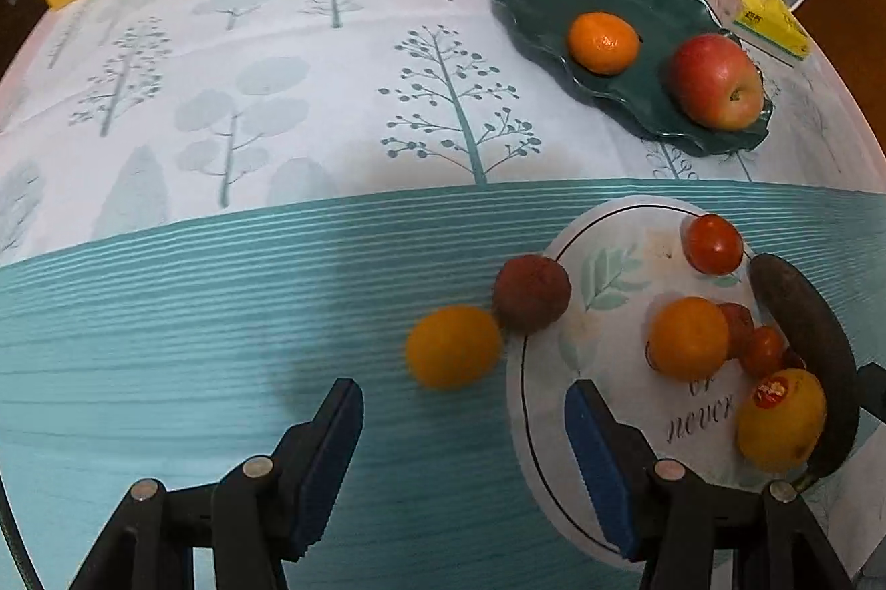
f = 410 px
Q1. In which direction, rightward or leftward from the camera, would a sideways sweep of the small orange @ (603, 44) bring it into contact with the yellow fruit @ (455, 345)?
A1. Leftward

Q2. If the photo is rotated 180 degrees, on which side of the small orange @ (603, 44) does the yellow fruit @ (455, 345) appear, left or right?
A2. Right

